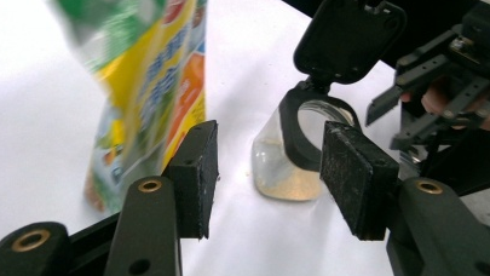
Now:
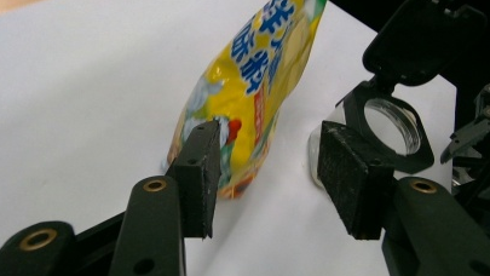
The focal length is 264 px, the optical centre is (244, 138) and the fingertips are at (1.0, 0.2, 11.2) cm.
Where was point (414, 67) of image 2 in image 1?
[347, 64]
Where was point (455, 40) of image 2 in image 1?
[380, 36]
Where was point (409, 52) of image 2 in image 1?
[339, 50]
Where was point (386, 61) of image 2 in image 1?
[318, 60]
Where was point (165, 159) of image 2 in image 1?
[82, 192]
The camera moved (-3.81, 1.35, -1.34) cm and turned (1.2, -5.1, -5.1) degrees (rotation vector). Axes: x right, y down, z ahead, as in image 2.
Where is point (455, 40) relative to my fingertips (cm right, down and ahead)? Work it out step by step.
In image 1: (380, 36)
Lens distortion: small
Corrected for the turn = (380, 36) rotated by (-1.2, 5.1, 5.1) degrees = (419, 51)
Parallax in x = 419 − 455 = -36 px
Pixels from centre = 419 − 244 = 175 px
Depth = (focal length × move right − pixels from centre × move ahead) / parallax = (264 × (-3.81) − 175 × (-1.34)) / (-36) = (-1005.84 − (-234.5)) / (-36) = -771.34 / (-36) = 21.4 cm
Right of the camera ≈ 17.3 cm
Down from the camera ≈ -8.0 cm
From the fingertips = (right, down, depth) − fingertips = (17.3, -8.0, 21.4) − (1.0, 0.2, 11.2) = (16.3, -8.2, 10.2) cm
Between the fingers? no
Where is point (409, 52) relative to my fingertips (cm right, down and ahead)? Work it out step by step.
In image 1: (339, 50)
Lens distortion: small
Corrected for the turn = (339, 50) rotated by (-1.2, 5.1, 5.1) degrees = (373, 63)
Parallax in x = 373 − 409 = -36 px
Pixels from centre = 373 − 244 = 129 px
Depth = (focal length × move right − pixels from centre × move ahead) / parallax = (264 × (-3.81) − 129 × (-1.34)) / (-36) = (-1005.84 − (-172.86)) / (-36) = -832.98 / (-36) = 23.1 cm
Right of the camera ≈ 14.6 cm
Down from the camera ≈ -7.6 cm
From the fingertips = (right, down, depth) − fingertips = (14.6, -7.6, 23.1) − (1.0, 0.2, 11.2) = (13.6, -7.8, 11.9) cm
Between the fingers? no
